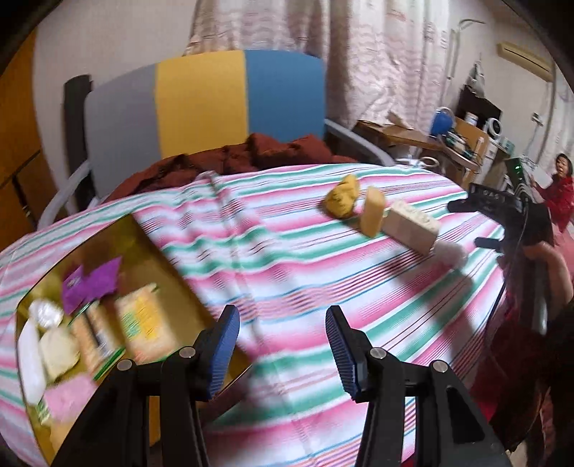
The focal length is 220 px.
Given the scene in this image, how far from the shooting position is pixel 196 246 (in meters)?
0.291

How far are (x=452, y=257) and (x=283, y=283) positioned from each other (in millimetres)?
292

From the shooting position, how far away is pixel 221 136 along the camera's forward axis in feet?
2.665

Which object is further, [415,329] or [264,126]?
[264,126]

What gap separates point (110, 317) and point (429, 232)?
46.5cm

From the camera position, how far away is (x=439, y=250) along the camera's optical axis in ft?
0.992

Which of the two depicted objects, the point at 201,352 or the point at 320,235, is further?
the point at 320,235

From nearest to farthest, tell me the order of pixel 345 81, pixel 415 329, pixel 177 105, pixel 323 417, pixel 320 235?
pixel 323 417
pixel 415 329
pixel 320 235
pixel 177 105
pixel 345 81

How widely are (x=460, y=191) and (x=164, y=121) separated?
1.144m

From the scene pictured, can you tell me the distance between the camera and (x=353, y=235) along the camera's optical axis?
0.342 m

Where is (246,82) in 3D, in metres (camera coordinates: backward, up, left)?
(-0.716, 0.704, 0.147)

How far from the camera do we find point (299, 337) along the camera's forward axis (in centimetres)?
21.5

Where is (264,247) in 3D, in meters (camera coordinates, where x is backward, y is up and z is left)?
(-0.292, 0.005, 0.024)

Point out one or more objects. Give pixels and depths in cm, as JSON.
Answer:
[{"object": "snacks", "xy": [104, 323], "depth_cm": 18.5}, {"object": "gold tray", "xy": [150, 248], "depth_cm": 28.7}]

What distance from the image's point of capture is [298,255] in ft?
0.991

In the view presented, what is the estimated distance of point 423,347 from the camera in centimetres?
20.6

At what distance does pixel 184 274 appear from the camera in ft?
0.848

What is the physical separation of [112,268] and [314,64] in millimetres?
1108
